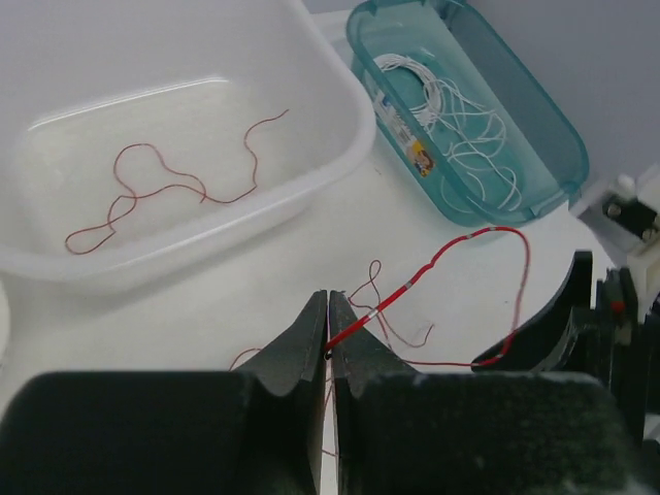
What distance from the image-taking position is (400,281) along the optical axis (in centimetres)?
49.5

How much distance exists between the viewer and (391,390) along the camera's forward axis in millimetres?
32

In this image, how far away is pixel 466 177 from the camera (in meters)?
0.587

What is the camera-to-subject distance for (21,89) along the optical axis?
1.243 ft

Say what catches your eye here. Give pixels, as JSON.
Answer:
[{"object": "white tub", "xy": [340, 154]}]

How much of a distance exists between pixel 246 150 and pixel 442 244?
0.914ft

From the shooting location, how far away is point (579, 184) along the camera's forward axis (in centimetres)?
53.8

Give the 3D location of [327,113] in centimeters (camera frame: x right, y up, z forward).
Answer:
(-0.6, 15.2, 44.1)

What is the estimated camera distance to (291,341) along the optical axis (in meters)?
0.096

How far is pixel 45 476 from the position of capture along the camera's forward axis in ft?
0.094

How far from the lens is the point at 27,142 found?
41.2 centimetres

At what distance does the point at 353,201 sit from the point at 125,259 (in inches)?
12.02

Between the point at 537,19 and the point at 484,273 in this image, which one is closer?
the point at 484,273

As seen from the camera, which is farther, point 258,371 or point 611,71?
point 611,71

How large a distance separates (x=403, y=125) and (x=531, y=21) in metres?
0.357

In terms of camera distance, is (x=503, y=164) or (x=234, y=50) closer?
(x=234, y=50)

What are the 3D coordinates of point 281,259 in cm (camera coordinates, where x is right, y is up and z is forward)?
(-5.9, -0.6, 46.2)

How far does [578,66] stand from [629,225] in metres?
0.562
